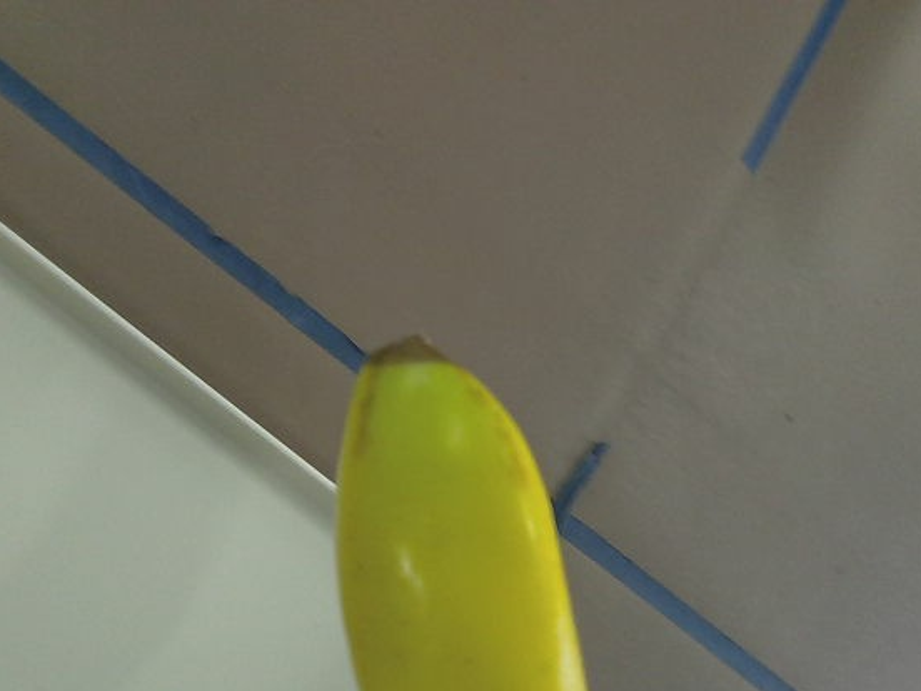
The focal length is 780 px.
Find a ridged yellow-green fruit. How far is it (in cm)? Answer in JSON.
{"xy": [451, 574], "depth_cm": 11.1}
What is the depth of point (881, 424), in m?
0.38
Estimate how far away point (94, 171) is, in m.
0.27
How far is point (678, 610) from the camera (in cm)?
32.1
